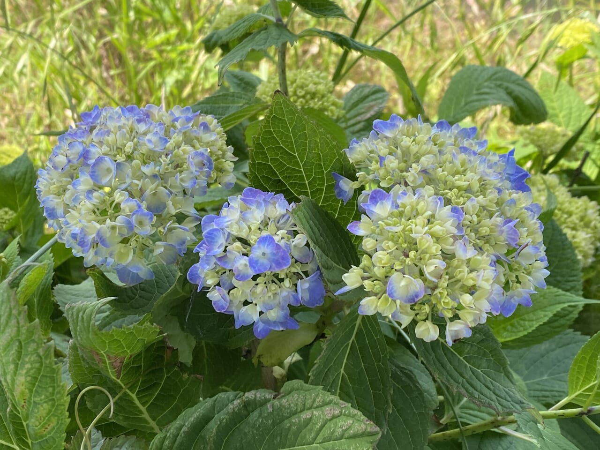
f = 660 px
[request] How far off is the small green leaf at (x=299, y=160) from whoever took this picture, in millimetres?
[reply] 451 mm
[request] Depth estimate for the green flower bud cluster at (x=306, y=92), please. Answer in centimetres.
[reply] 65.2 cm
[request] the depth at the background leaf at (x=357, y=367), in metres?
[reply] 0.436 m
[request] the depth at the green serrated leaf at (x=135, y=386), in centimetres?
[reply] 43.0 cm
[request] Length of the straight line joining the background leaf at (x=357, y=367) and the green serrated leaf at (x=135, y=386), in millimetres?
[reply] 146 mm
